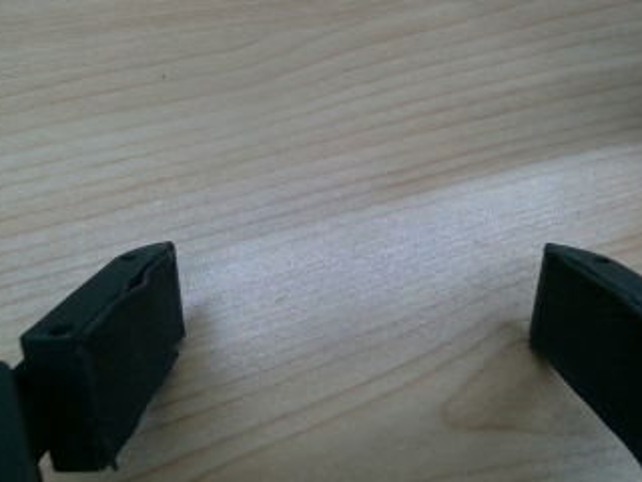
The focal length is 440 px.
In the comparison between point x=450, y=352 and point x=348, y=111, the closer to the camera is point x=450, y=352.
From point x=536, y=177 to point x=41, y=189 it is five inches.
Measured from the camera, the farther of point x=536, y=177 and point x=572, y=460 is point x=536, y=177.
The distance of point x=572, y=460 from point x=303, y=270 is about three inches.
Point x=450, y=352 and point x=348, y=111 sit about three inches from each other.
The range from the camera to point x=269, y=244 is four inches.
The range from the camera to point x=303, y=270 is four inches.
